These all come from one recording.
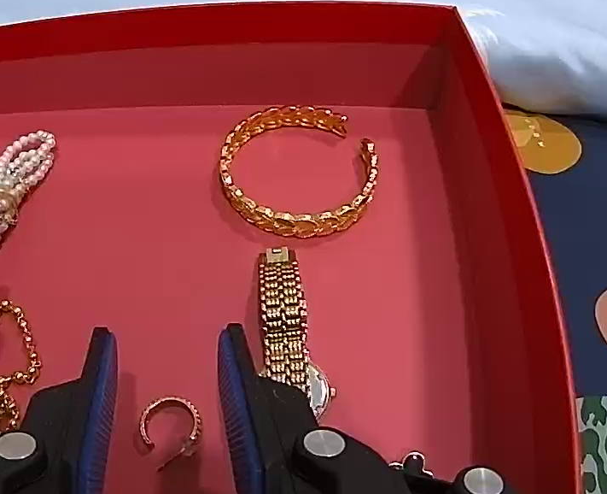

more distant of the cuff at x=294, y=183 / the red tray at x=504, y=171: The cuff
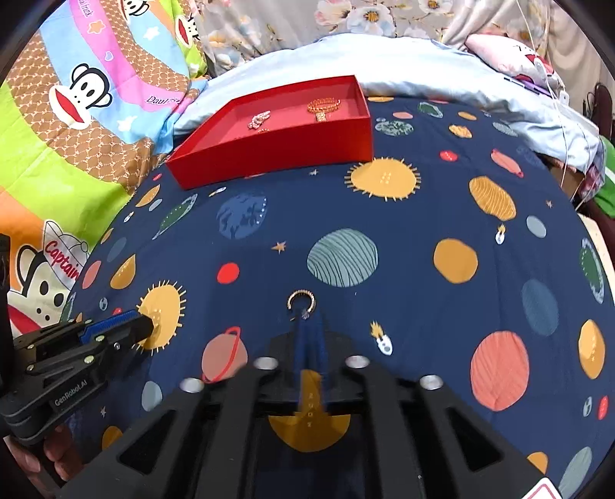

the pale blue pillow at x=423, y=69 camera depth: 386 mm
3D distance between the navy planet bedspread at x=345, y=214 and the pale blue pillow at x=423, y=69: 530 mm
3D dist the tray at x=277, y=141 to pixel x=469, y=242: 193 mm
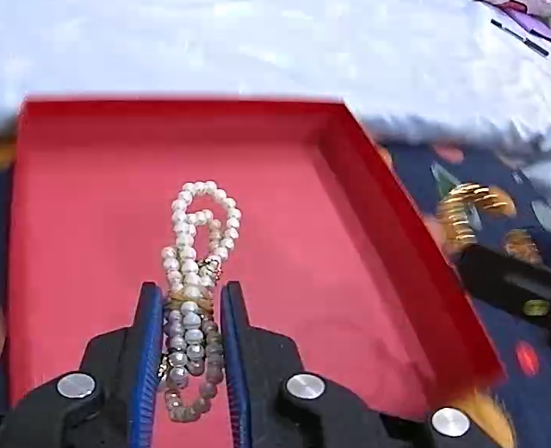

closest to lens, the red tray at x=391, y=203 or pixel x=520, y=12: The red tray at x=391, y=203
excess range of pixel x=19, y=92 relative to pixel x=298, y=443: 210 mm
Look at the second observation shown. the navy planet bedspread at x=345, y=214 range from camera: 185 mm
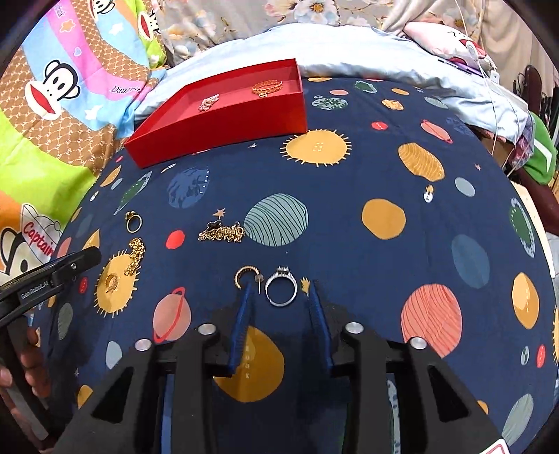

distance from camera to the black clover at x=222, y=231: 164 mm
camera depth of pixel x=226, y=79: 345 mm
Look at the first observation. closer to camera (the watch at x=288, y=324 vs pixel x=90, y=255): The watch at x=288, y=324
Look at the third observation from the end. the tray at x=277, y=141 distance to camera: 213 mm
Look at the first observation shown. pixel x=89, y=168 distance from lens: 195 mm
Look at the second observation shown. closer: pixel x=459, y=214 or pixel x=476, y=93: Pixel x=459, y=214
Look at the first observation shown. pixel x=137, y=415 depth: 140 mm
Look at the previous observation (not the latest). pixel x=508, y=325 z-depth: 327 mm
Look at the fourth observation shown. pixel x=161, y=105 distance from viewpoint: 288 mm
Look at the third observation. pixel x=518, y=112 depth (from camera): 514 mm
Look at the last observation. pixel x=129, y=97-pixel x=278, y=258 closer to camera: Pixel x=278, y=258
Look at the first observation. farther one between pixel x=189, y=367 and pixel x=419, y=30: Pixel x=419, y=30
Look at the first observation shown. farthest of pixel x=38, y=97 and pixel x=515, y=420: Pixel x=38, y=97
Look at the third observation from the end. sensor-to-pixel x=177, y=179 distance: 258 mm
